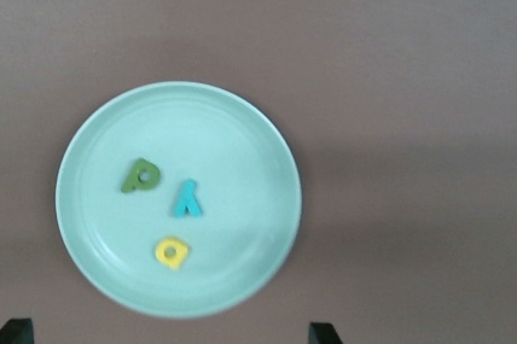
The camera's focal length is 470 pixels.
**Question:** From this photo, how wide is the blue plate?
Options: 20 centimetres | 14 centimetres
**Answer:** 20 centimetres

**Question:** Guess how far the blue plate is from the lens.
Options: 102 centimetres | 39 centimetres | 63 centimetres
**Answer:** 39 centimetres

